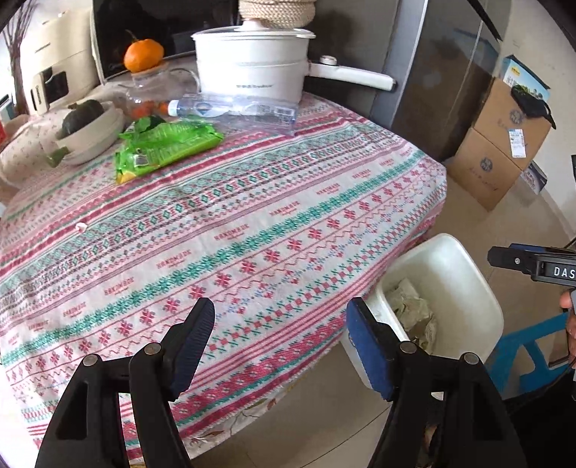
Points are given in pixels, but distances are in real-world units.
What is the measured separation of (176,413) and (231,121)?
0.428 metres

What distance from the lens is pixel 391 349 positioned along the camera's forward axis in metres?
0.071

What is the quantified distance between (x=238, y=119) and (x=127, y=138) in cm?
19.9

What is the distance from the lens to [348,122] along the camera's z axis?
16.51 inches

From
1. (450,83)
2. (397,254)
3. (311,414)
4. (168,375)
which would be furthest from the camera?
(450,83)

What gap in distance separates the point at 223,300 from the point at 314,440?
408 millimetres

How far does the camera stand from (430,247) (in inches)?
13.68

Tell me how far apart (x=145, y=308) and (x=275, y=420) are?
1.235 ft

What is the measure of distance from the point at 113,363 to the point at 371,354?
9.9cm

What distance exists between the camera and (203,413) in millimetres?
149

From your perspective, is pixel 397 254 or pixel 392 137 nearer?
pixel 397 254

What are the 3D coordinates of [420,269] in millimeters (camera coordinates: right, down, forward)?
(274, 72, 423)

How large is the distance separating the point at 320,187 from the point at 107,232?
11.32 inches

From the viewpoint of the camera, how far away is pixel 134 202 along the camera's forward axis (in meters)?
0.265

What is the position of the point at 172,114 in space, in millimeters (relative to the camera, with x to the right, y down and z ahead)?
(-200, -211, 335)

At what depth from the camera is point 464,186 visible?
0.924 metres

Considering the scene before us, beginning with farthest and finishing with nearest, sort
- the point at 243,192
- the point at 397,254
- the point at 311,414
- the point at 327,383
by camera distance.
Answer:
1. the point at 327,383
2. the point at 311,414
3. the point at 243,192
4. the point at 397,254

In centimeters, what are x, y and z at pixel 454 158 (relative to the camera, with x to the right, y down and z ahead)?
(82.4, -37.8, 89.6)

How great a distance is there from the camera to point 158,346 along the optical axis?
0.226 ft

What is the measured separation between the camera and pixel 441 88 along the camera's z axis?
51.1 centimetres

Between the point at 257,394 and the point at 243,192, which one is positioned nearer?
the point at 257,394

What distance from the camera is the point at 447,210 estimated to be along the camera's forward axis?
31.60 inches
